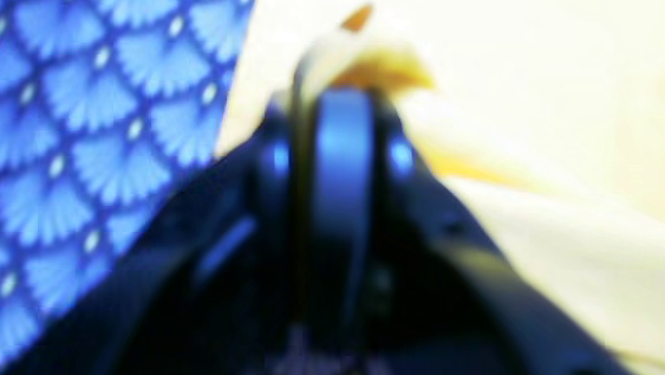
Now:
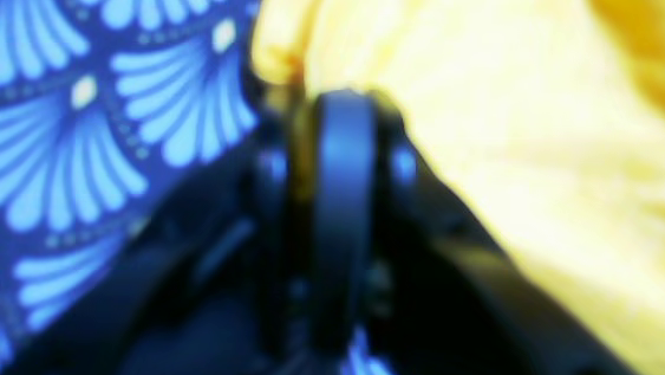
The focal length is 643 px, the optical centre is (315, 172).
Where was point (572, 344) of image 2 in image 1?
on the gripper
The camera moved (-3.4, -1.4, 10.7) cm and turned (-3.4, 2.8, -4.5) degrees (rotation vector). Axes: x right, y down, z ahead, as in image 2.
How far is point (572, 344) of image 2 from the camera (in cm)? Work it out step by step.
Match in image 1: it moves with the camera, so can't triangulate
Depth by eye ≈ 6.7 cm
